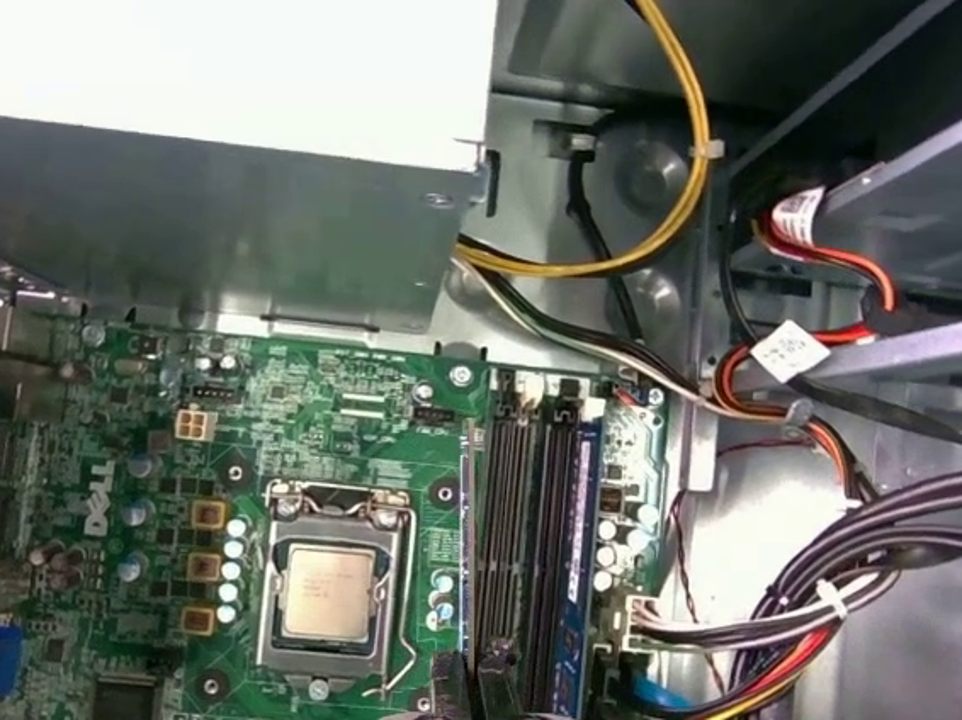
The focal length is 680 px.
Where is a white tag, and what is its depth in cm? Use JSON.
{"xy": [789, 352], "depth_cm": 18.0}
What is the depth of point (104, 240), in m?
0.167
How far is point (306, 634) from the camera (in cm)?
23.4
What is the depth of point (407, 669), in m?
0.237
